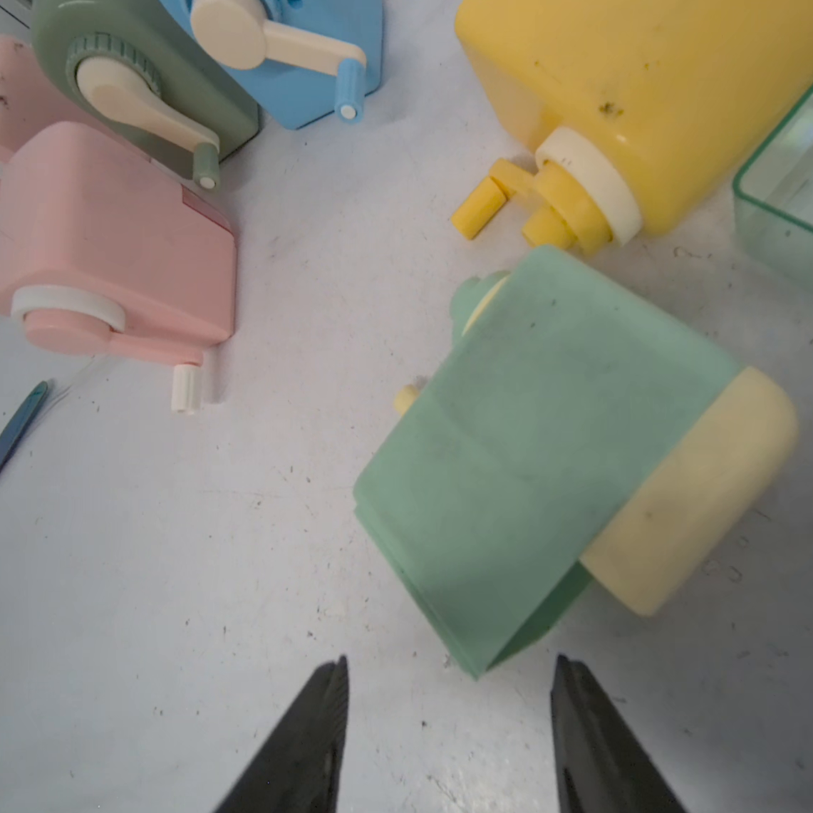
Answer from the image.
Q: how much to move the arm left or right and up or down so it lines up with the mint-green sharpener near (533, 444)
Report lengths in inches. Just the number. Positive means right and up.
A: [+0.6, +1.6]
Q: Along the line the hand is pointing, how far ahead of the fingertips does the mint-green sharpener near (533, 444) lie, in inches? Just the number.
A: 0.8
